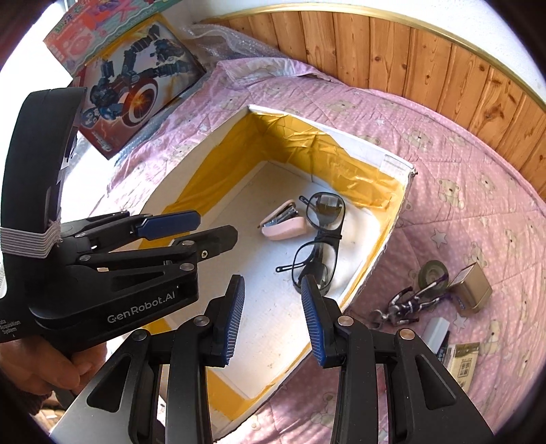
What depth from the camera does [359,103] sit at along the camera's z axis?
384 mm

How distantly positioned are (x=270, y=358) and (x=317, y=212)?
201mm

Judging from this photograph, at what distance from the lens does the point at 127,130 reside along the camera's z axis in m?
0.501

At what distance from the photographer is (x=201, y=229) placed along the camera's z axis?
1.023ft

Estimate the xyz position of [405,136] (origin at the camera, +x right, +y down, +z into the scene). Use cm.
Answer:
(26.8, -17.7, 32.6)

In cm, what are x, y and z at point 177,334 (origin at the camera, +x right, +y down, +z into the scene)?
(-3.6, 4.2, 6.8)

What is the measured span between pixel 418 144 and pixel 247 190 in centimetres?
34.0

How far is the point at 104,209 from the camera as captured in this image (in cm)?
41.2

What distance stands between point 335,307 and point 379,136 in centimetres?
36.9

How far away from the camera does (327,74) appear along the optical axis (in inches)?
17.77

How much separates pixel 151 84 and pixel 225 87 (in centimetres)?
25.2

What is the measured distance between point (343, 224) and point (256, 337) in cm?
18.8

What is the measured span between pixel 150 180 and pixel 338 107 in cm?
44.5

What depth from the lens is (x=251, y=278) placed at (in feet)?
0.893

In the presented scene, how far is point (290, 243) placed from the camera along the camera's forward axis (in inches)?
11.09

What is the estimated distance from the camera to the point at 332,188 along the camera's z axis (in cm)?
29.1

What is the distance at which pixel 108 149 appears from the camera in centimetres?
48.8

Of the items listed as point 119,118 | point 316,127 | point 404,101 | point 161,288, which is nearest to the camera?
point 161,288

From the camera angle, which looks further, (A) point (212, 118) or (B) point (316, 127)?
(A) point (212, 118)

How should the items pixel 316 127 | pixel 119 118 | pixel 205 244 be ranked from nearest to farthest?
pixel 205 244 < pixel 316 127 < pixel 119 118

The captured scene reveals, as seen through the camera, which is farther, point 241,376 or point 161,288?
point 241,376

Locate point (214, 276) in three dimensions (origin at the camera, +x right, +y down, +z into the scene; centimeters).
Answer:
(-7.9, 7.0, 28.3)

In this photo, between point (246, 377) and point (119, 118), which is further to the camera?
point (119, 118)
